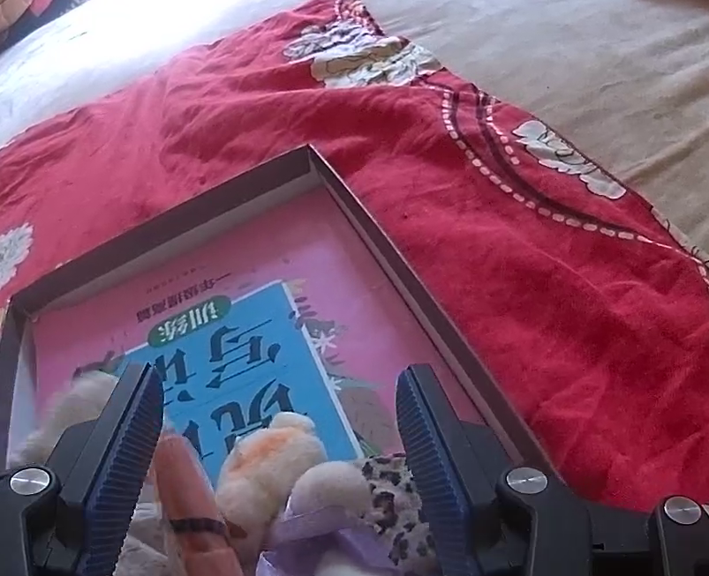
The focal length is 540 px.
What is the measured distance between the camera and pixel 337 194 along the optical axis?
0.316 metres

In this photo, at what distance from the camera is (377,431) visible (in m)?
0.215

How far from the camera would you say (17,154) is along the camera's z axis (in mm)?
569

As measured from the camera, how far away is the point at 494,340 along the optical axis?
0.741 feet

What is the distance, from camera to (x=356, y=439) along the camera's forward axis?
21.6 cm

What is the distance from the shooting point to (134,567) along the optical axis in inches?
5.73

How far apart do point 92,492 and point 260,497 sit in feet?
0.277

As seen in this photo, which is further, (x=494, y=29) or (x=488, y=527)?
(x=494, y=29)

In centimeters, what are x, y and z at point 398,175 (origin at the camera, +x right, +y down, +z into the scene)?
(2.7, -6.7, 32.1)

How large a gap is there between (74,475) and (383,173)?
0.277 metres

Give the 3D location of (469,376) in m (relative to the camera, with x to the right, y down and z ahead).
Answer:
(0.044, 0.034, 0.205)

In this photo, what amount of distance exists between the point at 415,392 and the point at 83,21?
59.17 inches

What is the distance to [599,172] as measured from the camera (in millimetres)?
261

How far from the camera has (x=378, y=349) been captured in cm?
24.3

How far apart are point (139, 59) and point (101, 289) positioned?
54.7 cm

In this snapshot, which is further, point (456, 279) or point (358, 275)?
point (358, 275)

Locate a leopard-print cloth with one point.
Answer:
[384,504]

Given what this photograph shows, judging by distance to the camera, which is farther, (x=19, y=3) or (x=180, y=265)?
(x=19, y=3)
